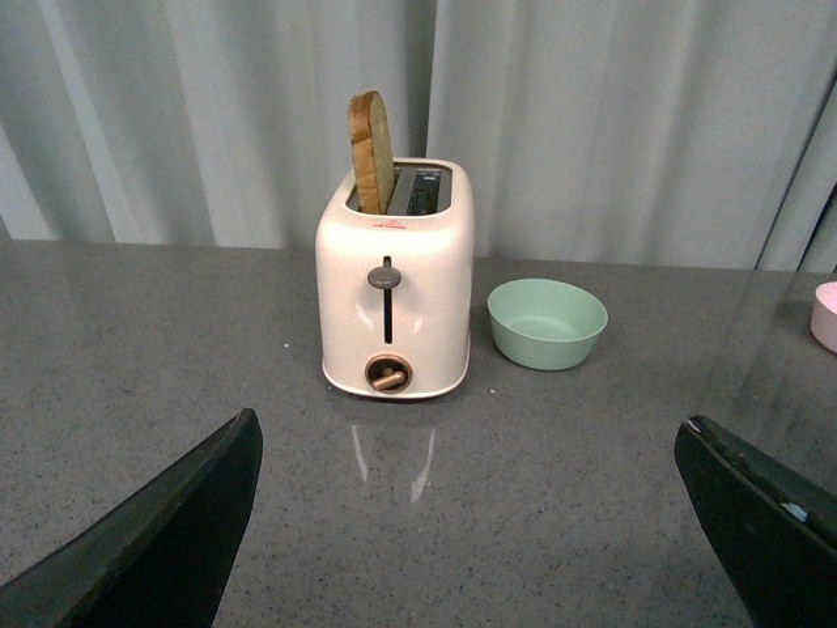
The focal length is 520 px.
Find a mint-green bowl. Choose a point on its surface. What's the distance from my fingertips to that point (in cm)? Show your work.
Where the fingertips would meet: pixel (463, 431), depth ≈ 10.2 cm
Mint-green bowl: pixel (547, 323), depth ≈ 57.1 cm
Forward = object depth - fingertip depth = 57.1 - 10.2 = 46.9 cm
Right of the fingertips ≈ 13.2 cm
Down from the fingertips ≈ -1.9 cm
Straight-line distance = sqrt(forward^2 + right^2 + down^2) = sqrt(46.9^2 + 13.2^2 + (-1.9)^2) = 48.8 cm
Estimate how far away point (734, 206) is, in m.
0.669
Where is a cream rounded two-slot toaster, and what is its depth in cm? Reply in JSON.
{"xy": [394, 271], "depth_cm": 37.3}
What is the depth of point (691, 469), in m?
0.095
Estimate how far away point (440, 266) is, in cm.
38.5
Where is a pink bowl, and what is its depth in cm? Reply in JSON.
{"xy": [824, 317], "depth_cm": 56.0}
